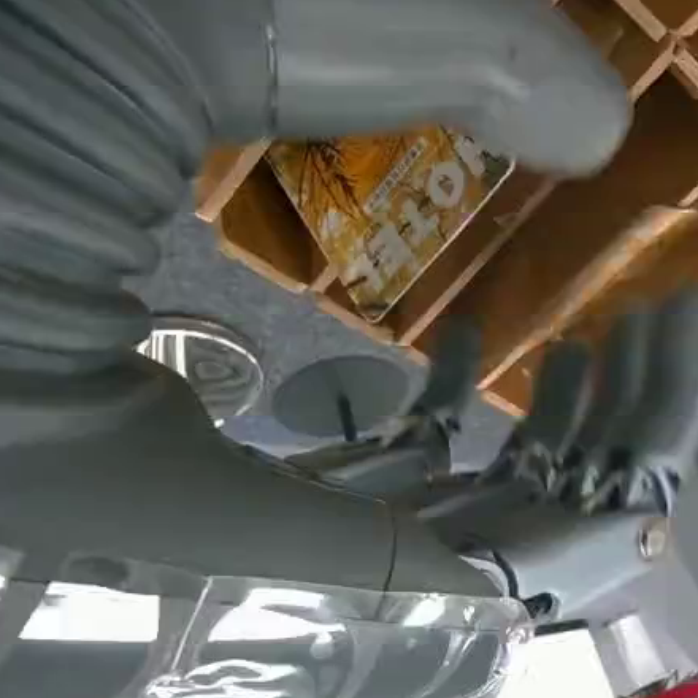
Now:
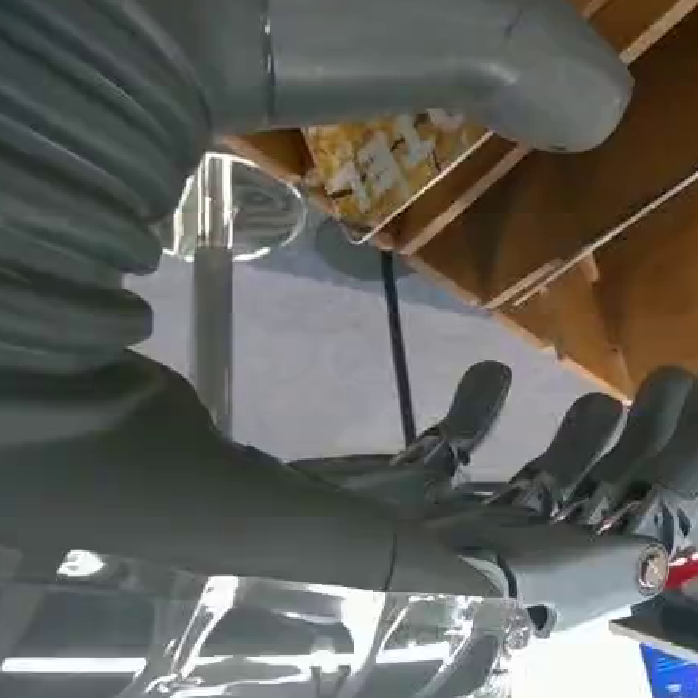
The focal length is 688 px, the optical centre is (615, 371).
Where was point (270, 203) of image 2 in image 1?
[226, 377]
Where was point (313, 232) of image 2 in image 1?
[271, 395]
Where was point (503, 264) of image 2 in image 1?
[491, 345]
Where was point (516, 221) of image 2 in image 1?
[498, 307]
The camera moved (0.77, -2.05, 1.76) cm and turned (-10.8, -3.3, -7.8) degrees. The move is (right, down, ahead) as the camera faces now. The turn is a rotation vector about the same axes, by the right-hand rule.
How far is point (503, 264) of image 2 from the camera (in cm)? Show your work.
In image 1: (491, 345)
Lens distortion: small
With the camera's turn undone = (491, 345) rotated by (10.8, 3.3, 7.8) degrees = (542, 199)
Parallax in y = 199 - 264 = -65 px
Pixels from centre = 199 - 371 = -172 px
Depth = (focal length × move down - pixels from centre × move ahead) / parallax = (688 × (-2.05) - (-172) × 1.76) / (-65) = (-1410.4 - (-302.72)) / (-65) = -1107.68 / (-65) = 17.0 cm
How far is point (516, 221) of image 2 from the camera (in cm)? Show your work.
In image 1: (498, 307)
Lens distortion: small
With the camera's turn undone = (498, 307) rotated by (10.8, 3.3, 7.8) degrees = (554, 160)
Parallax in y = 160 - 221 = -61 px
Pixels from centre = 160 - 371 = -211 px
Depth = (focal length × move down - pixels from centre × move ahead) / parallax = (688 × (-2.05) - (-211) × 1.76) / (-61) = (-1410.4 - (-371.36)) / (-61) = -1039.04 / (-61) = 17.0 cm
